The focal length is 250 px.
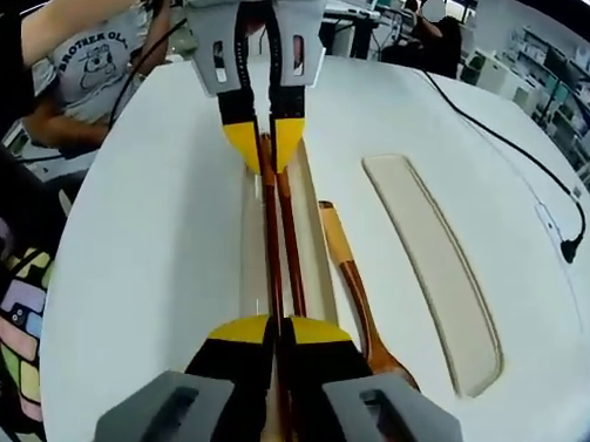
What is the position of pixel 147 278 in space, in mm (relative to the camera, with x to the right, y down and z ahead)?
(-100, 41, 145)

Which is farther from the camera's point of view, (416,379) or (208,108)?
(208,108)

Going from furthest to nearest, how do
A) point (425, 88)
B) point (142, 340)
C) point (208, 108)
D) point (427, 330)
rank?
point (425, 88) > point (208, 108) > point (427, 330) > point (142, 340)

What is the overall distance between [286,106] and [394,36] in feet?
6.79

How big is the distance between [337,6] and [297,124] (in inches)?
15.93

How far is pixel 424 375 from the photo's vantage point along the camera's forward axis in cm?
12.2

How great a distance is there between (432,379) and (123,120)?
16.60 inches

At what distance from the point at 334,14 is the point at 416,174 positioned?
14.06 inches

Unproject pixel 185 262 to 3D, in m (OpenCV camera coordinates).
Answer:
(-0.074, 0.029, 0.156)

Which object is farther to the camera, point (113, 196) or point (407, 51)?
point (407, 51)

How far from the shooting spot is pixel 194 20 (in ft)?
0.33

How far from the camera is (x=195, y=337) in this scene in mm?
128

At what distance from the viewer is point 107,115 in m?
0.45

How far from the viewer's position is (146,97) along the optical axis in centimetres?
29.1

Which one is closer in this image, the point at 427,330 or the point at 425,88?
the point at 427,330

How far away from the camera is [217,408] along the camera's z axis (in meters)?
0.05

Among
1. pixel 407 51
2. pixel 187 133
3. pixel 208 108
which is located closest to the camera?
pixel 187 133

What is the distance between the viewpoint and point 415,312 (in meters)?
0.15

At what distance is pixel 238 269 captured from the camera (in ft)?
0.52

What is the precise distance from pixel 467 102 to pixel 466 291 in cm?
47.8

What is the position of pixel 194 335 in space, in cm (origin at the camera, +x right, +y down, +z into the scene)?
(-5.9, 7.0, 12.9)

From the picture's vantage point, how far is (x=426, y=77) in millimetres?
454
